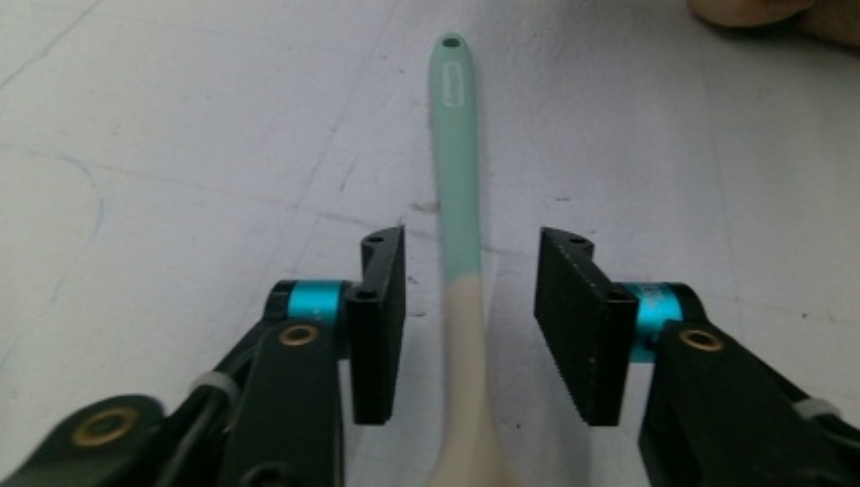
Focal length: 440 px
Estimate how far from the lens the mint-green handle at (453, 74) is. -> 156 millimeters
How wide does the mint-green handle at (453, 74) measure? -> 13 millimeters
